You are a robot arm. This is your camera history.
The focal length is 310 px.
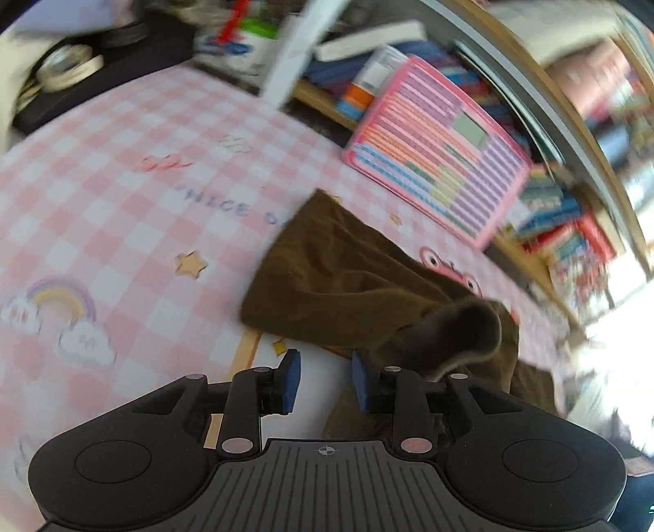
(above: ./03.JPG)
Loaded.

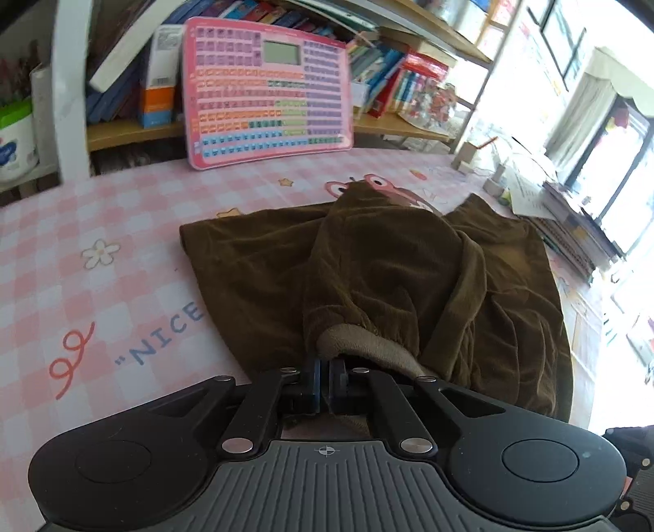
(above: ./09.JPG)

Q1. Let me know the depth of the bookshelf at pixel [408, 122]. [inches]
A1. Along the camera's viewing axis, the bookshelf at pixel [408, 122] is 28.5 inches out.

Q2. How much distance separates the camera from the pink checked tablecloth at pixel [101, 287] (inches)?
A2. Looking through the camera, the pink checked tablecloth at pixel [101, 287] is about 7.7 inches away.

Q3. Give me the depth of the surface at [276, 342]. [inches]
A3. The surface at [276, 342] appears at a camera distance of 8.2 inches.

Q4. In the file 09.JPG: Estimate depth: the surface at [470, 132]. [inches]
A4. Along the camera's viewing axis, the surface at [470, 132] is 30.1 inches out.

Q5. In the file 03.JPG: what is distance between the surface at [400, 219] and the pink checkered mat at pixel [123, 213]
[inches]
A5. The direct distance between the surface at [400, 219] and the pink checkered mat at pixel [123, 213] works out to 14.1 inches.

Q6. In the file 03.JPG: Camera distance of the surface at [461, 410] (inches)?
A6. The camera is separated from the surface at [461, 410] by 2.8 inches.

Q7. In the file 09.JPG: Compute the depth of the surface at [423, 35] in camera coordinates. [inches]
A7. Judging by eye, the surface at [423, 35] is 22.1 inches from the camera.

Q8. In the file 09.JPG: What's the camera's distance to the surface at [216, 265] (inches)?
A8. The surface at [216, 265] appears at a camera distance of 9.4 inches.

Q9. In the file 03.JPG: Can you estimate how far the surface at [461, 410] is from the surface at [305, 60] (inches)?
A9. The real-world distance between the surface at [305, 60] and the surface at [461, 410] is approximately 19.0 inches.

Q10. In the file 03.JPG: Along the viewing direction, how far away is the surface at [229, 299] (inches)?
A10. The surface at [229, 299] is at a depth of 9.2 inches.

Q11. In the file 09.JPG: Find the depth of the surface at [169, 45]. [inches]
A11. The surface at [169, 45] is at a depth of 9.7 inches.

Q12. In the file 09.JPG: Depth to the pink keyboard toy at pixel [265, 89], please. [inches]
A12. Relative to the camera, the pink keyboard toy at pixel [265, 89] sits at a depth of 14.3 inches.

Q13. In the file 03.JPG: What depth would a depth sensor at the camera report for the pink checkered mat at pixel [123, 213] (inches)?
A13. From the lens, the pink checkered mat at pixel [123, 213] is about 8.5 inches away.

